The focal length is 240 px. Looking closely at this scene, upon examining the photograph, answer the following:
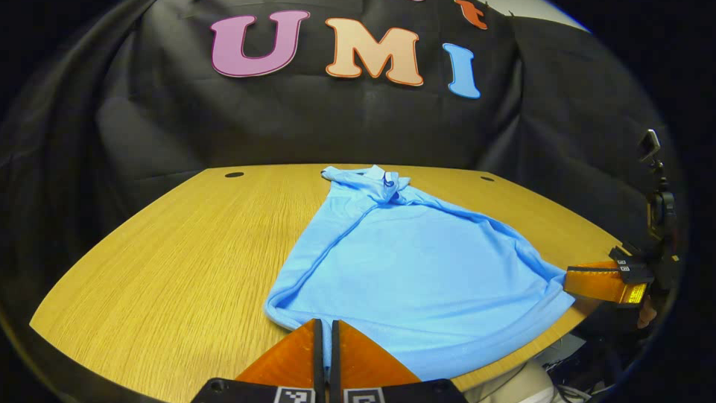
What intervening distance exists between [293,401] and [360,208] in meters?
0.347

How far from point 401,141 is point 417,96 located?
7.43 inches

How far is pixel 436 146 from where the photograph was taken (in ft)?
2.617

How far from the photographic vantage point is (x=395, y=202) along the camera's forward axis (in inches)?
16.84

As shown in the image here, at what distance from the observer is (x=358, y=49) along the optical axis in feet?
2.006

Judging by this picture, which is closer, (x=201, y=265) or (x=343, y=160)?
(x=201, y=265)

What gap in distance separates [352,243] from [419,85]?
68.5 centimetres

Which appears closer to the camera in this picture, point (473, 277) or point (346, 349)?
point (346, 349)

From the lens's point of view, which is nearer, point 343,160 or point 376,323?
point 376,323

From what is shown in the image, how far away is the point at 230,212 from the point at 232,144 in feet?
1.373

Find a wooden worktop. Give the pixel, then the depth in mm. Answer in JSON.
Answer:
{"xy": [182, 253], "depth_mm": 226}

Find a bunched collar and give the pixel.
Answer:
[385, 177]

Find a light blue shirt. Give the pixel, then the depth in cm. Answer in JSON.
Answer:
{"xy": [421, 275], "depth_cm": 23.1}

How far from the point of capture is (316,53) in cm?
59.5

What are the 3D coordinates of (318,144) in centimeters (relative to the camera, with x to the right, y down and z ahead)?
(-11.8, -20.5, 71.5)

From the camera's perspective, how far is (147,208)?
34.2cm

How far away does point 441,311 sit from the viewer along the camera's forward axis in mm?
178

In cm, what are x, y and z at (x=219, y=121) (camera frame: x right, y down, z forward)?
(-41.4, -29.9, 61.0)

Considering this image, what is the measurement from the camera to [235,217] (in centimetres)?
33.7

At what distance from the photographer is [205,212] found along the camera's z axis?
0.344 meters
